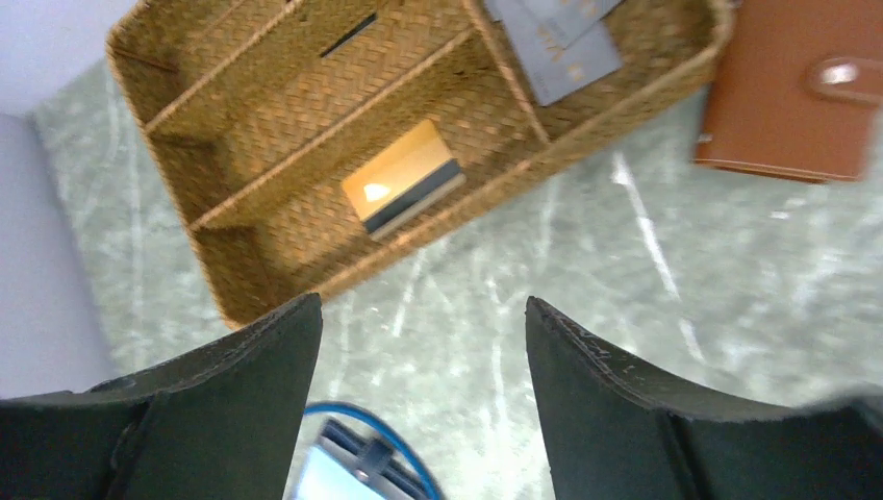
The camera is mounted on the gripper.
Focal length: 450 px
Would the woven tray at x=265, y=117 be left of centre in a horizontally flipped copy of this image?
No.
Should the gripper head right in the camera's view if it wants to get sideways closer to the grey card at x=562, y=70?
Yes.
